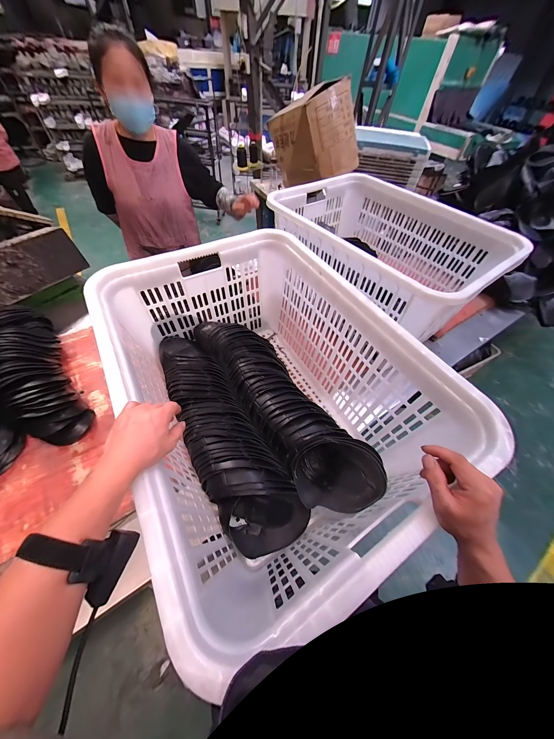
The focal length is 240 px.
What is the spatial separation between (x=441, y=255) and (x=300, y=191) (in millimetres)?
686

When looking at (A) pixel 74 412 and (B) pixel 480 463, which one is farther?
(A) pixel 74 412

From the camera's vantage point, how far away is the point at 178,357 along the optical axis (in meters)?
0.783

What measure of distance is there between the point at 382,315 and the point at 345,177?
100.2 cm

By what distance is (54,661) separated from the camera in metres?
0.209

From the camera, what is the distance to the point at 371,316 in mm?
552

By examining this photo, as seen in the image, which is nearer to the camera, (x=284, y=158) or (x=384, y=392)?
(x=384, y=392)

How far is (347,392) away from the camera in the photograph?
2.471 ft

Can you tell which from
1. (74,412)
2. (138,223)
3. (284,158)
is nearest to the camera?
(74,412)

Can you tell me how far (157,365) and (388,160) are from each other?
249.3 centimetres

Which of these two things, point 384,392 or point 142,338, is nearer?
point 384,392

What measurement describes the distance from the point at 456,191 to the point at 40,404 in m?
2.562

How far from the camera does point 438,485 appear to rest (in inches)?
12.19

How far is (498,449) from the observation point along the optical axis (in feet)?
1.348

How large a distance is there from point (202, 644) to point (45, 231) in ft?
4.872

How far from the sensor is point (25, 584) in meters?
0.211

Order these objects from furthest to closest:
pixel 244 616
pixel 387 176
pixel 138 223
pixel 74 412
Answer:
pixel 387 176 → pixel 138 223 → pixel 74 412 → pixel 244 616

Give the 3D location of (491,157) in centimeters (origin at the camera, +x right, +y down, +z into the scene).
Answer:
(143.9, -141.8, 158.8)

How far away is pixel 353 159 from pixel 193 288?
169.9 centimetres

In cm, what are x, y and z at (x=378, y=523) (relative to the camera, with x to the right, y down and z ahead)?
(15.8, 23.9, 36.9)

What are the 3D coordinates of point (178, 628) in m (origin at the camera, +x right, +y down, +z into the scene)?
(-0.105, 0.277, 0.254)

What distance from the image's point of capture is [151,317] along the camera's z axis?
741mm

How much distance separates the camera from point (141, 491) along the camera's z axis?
1.044ft
